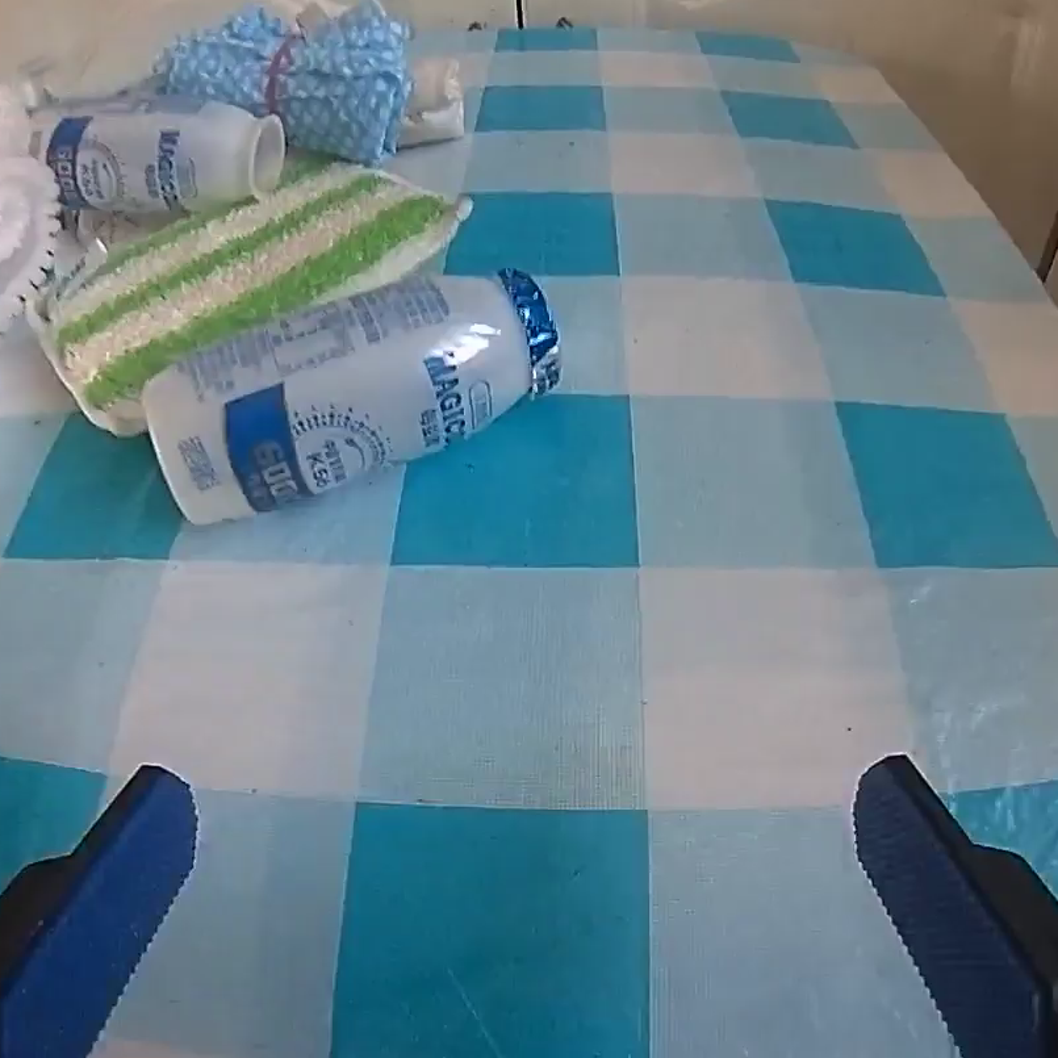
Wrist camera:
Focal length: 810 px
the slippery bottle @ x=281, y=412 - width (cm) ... 3.8
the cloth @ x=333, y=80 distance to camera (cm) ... 23.0
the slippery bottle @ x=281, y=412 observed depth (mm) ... 163
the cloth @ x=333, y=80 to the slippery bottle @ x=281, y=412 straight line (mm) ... 142
